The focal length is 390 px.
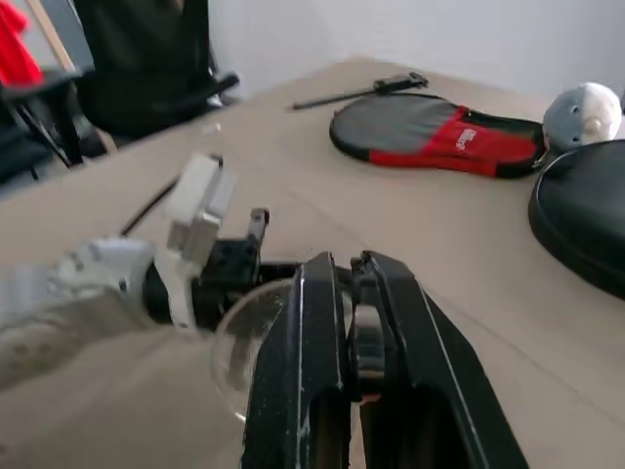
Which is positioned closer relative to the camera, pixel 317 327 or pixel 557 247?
pixel 317 327

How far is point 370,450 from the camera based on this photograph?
0.219 ft

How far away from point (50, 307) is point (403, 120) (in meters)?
0.456

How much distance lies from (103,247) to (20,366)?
0.267 ft

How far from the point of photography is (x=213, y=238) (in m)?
0.213

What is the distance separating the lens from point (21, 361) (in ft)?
0.721

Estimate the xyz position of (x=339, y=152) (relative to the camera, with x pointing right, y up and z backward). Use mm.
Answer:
(40, 107, -518)

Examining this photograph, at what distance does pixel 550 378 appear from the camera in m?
0.259

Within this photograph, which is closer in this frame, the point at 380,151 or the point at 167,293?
the point at 167,293

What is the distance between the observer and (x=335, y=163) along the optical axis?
0.495 metres

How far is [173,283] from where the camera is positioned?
22.3 centimetres

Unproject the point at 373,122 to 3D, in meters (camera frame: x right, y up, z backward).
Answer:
(0.087, 0.151, -0.529)

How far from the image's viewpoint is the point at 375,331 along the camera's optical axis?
2.46 inches

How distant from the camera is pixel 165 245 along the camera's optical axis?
218 millimetres

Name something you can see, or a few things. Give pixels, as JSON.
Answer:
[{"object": "handle", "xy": [366, 342]}, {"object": "mug", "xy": [239, 342]}]

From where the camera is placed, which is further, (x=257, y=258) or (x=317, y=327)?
(x=257, y=258)

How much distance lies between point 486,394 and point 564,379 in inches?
10.12

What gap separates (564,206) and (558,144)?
0.114 m
